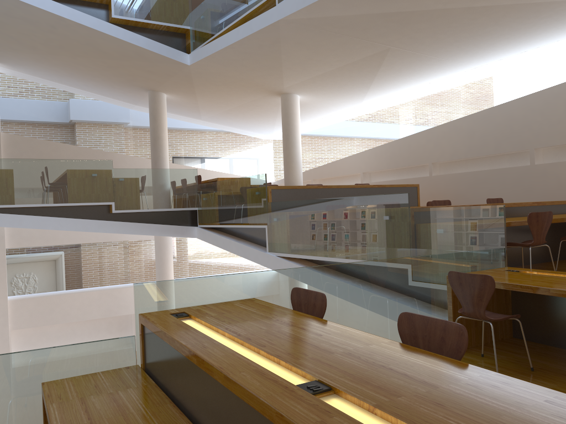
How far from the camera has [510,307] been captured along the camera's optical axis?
4.23 m

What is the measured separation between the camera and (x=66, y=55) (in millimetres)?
10385

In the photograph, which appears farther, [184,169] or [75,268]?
[75,268]

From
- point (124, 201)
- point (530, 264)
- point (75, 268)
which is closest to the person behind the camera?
point (530, 264)

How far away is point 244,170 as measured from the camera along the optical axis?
1538cm

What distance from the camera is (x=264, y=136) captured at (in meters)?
15.8

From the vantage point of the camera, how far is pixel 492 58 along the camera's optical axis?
329 inches

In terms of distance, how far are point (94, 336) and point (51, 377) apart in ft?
37.6

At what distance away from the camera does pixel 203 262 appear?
14.7m

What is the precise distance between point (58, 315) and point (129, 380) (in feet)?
36.5

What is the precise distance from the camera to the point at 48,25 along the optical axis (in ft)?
29.7

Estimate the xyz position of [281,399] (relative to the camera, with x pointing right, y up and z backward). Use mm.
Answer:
(-6, -569, -1482)

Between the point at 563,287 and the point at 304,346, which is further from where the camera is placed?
the point at 563,287

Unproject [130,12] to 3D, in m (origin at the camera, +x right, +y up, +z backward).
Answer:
(-2.84, 3.72, -9.14)

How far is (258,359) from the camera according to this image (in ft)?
6.48

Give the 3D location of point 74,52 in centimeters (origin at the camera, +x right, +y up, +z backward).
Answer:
(-431, 330, -1012)

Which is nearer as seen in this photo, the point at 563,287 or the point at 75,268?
the point at 563,287

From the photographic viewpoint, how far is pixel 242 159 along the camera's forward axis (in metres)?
15.4

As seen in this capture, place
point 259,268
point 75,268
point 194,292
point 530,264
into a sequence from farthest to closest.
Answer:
1. point 259,268
2. point 75,268
3. point 530,264
4. point 194,292

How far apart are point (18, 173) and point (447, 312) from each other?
7278 millimetres

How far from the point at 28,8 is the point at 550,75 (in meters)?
8.78

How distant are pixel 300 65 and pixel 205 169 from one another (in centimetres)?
618

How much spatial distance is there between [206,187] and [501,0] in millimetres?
5675
